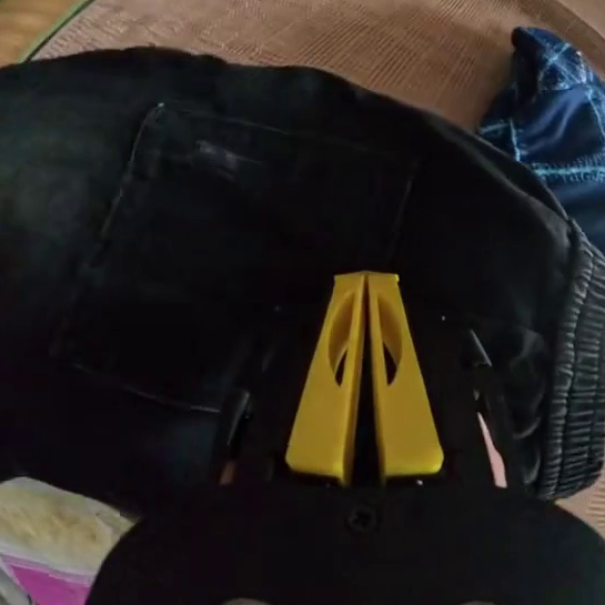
Prompt: Please tell me the depth of the spot at pixel column 486, row 221 as seen from the camera. (in cm) Number only.
Response: 14.9

Prompt: Find the distance between the spot at pixel column 414, row 273 and the camera. (in cm) Number only.
Response: 17.1

Prompt: Taking the spot at pixel column 544, row 273 as the reference, how far behind it is the spot at pixel column 449, row 131 in depth in cm? Number only.
Response: 2.5

Prompt: I'd like the distance from the camera to the spot at pixel column 470, row 34. (in cm) Number only.
Response: 25.8

Prompt: Work out how far the spot at pixel column 346, row 192 is from the spot at pixel column 486, row 221. (in cm) Number only.
Response: 8.5

Prompt: How far off is the spot at pixel column 346, row 192 from whoever took this picture in cm? Number only.
Response: 18.4

